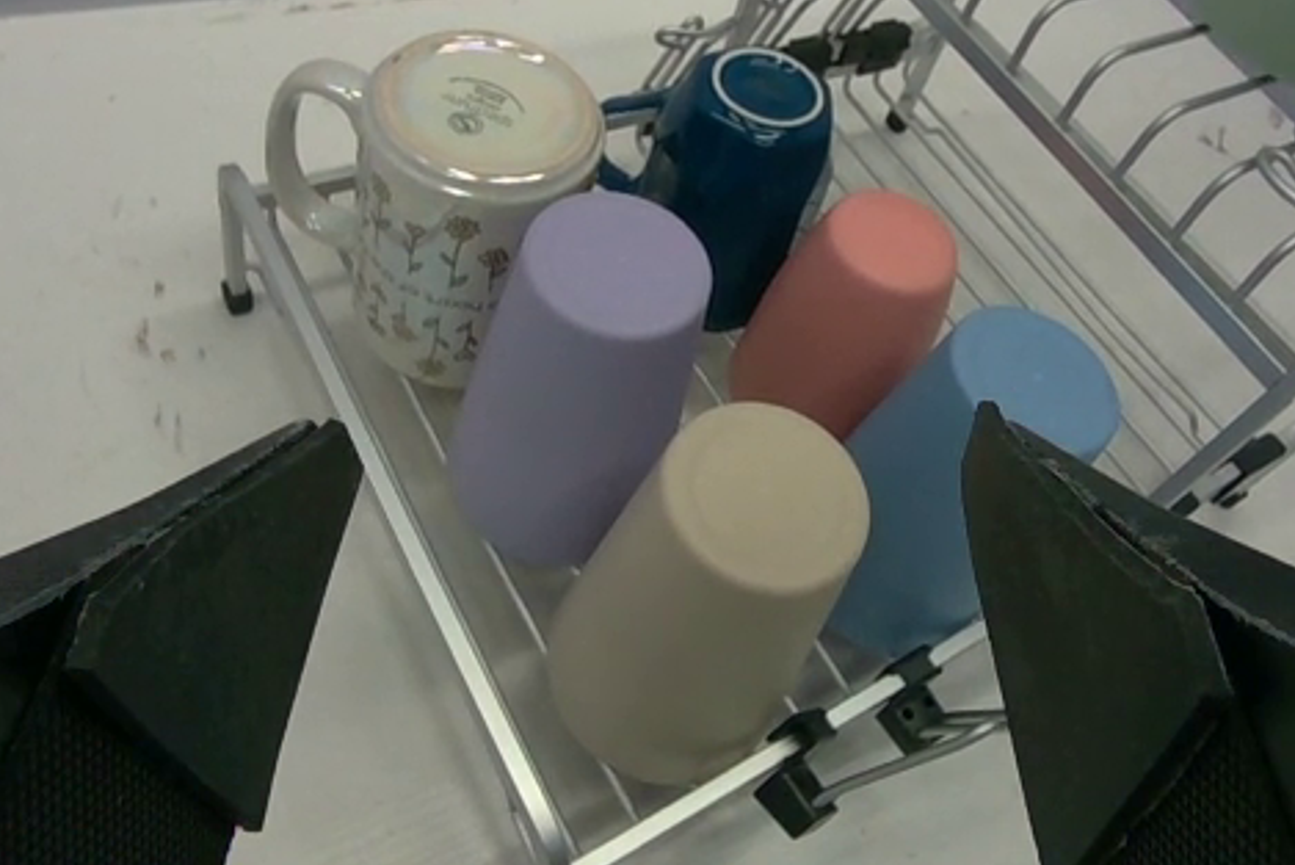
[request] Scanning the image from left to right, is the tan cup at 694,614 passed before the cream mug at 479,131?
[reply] no
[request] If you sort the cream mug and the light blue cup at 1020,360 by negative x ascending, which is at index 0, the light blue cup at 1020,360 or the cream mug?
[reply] the light blue cup
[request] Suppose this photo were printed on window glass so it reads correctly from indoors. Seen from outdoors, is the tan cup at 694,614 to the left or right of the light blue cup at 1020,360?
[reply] right
